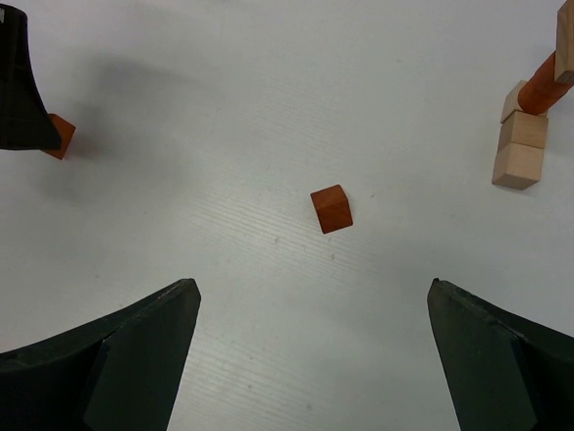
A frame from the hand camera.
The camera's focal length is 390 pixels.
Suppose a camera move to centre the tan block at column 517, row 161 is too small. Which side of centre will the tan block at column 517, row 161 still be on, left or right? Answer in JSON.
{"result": "right"}

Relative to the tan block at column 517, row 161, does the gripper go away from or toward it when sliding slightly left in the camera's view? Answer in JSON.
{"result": "away from"}

